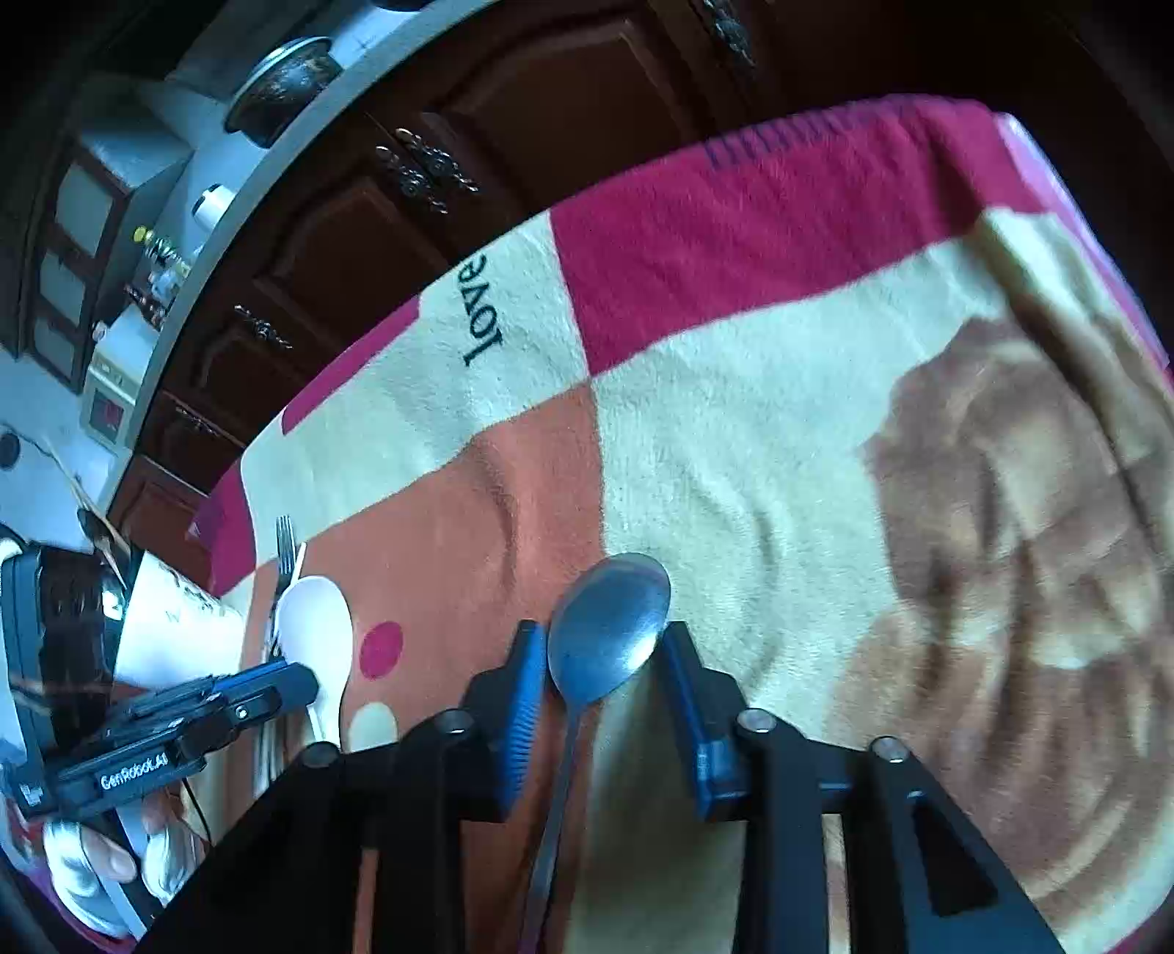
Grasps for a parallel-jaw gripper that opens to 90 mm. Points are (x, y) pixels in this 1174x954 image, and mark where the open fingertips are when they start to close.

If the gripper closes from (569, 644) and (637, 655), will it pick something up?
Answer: No

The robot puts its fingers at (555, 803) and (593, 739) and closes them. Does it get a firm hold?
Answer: No

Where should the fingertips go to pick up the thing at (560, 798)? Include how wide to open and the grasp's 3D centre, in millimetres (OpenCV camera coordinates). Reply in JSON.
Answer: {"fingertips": [[536, 761], [615, 775]], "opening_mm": 27, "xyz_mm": [-5, 72, 118]}

